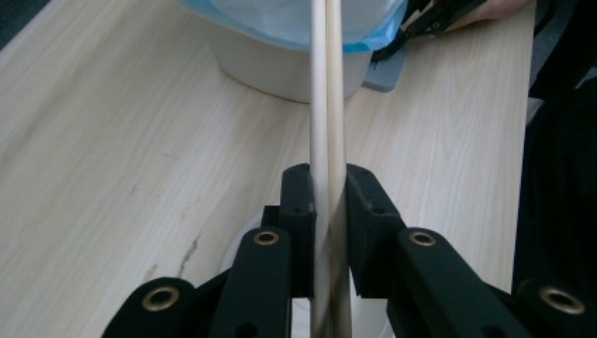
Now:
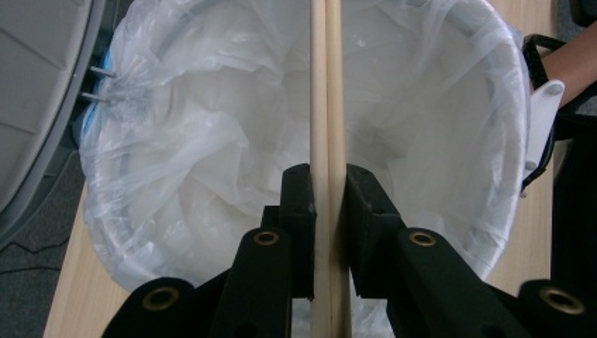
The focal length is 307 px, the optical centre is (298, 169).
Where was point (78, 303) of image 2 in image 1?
out of view
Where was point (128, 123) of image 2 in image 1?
out of view
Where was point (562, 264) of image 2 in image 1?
[533, 185]
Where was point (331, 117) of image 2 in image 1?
moved
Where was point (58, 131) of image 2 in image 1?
out of view
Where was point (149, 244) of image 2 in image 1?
out of view
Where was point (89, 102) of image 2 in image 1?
out of view
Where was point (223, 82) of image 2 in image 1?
out of view
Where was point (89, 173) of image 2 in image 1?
out of view
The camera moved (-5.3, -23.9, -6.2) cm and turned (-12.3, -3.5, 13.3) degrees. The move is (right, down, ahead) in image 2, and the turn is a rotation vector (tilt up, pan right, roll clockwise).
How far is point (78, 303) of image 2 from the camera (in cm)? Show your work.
Same point in image 1: out of view, so can't triangulate
Estimated depth: about 41.0 cm
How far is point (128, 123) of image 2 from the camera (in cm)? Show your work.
Same point in image 1: out of view, so can't triangulate
Estimated depth: about 16.7 cm
